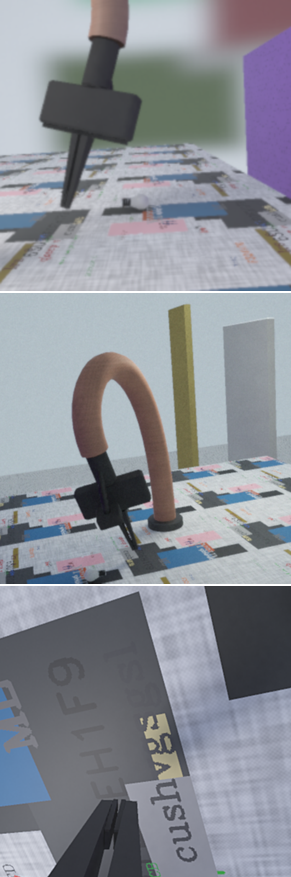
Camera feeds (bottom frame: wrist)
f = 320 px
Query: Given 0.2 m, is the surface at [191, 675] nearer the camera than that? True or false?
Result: true
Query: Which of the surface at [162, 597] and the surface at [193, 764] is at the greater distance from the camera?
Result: surface at [193, 764]
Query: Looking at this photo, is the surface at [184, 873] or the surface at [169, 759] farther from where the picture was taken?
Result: surface at [184, 873]
